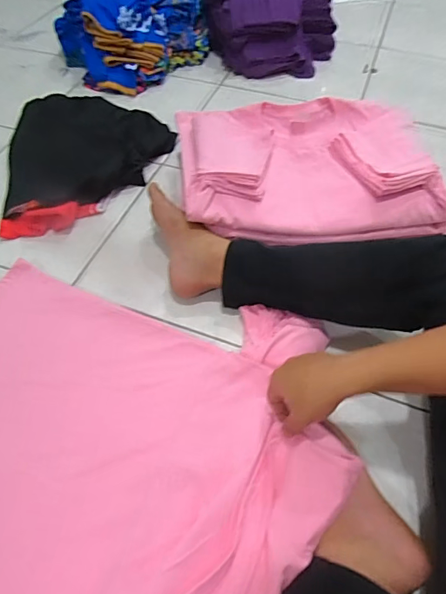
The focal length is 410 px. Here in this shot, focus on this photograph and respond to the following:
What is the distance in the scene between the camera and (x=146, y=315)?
723mm

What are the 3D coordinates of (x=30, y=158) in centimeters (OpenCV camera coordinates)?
(-43.8, -31.4, 90.2)

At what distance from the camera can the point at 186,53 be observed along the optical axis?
125.7cm

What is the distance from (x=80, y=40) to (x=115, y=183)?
0.592 metres

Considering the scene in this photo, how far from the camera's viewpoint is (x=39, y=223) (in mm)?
835

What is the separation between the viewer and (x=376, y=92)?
1211 mm

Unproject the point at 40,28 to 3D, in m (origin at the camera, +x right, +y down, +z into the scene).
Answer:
(-0.698, -1.024, 1.503)

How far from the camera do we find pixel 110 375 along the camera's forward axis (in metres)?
0.629

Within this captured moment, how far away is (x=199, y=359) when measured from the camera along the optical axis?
0.642 meters

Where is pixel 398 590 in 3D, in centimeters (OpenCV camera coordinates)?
(19.1, 32.1, 45.7)

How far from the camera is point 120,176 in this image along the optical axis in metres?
0.909

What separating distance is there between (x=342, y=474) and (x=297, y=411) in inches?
3.35

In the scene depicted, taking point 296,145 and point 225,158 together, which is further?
point 296,145

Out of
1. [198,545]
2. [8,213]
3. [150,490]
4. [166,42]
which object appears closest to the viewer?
[198,545]

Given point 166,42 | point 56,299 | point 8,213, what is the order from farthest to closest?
1. point 166,42
2. point 8,213
3. point 56,299

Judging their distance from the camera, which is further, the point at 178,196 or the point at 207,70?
the point at 207,70

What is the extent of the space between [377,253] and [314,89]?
84.1 centimetres

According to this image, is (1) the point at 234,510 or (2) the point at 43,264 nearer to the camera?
(1) the point at 234,510

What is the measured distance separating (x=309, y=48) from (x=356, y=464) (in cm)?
122.3

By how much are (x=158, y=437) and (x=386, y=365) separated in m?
0.316

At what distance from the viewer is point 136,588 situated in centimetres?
45.0

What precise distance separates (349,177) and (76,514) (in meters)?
0.726

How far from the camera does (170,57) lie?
1.229m
